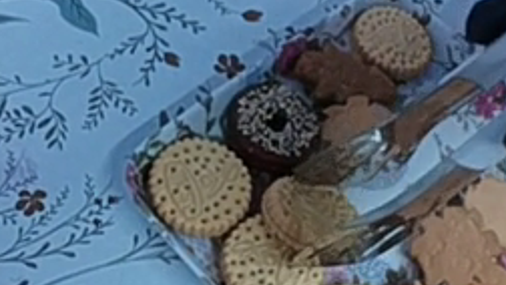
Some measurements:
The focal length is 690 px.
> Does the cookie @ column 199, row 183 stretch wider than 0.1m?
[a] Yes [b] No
[b]
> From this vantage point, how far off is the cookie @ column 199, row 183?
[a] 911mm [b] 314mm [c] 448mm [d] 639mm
[b]
